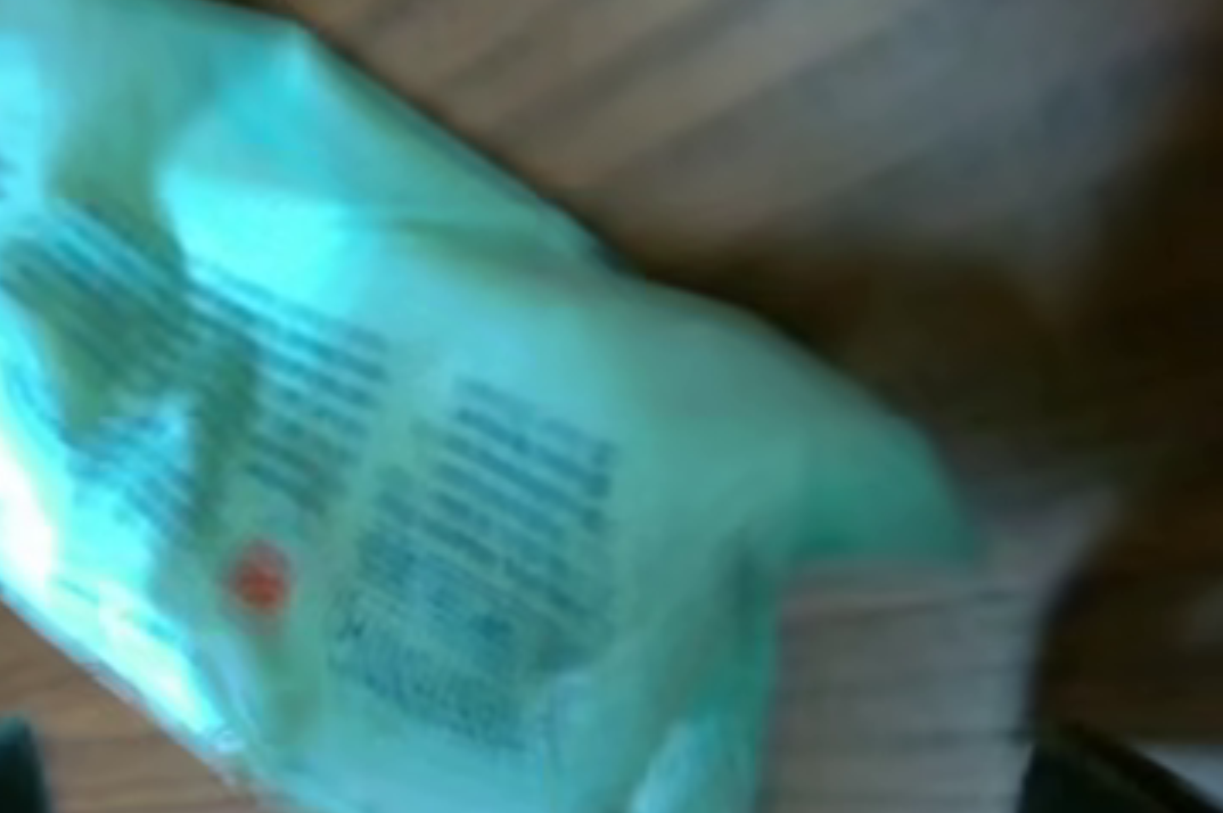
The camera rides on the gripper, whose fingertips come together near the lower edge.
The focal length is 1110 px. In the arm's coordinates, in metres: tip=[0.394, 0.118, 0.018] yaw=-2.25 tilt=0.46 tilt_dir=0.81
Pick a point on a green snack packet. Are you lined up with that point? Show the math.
Green snack packet: pixel (404, 483)
Spot straight below the gripper: (524, 777)
Gap right in the picture ≈ -0.013 m
Gap up in the picture ≈ 0.023 m
Picture right, in the arm's axes = (cos(yaw), sin(yaw)) = (cos(-2.25), sin(-2.25)) = (-0.628, -0.778)
Picture up, in the arm's axes = (-sin(yaw), cos(yaw)) = (0.778, -0.628)
Move = gap right × picture right + gap up × picture up = -0.013 × (-0.628, -0.778) + 0.023 × (0.778, -0.628) = (0.026, -0.004) m
Goal = tip + move = (0.394, 0.118) + (0.026, -0.004) = (0.420, 0.114) m
Length of the move = √(0.026² + (-0.004)²) = 0.026 m
Lined up (within 0.02 m)? 0.026 ≥ 0.02, so no
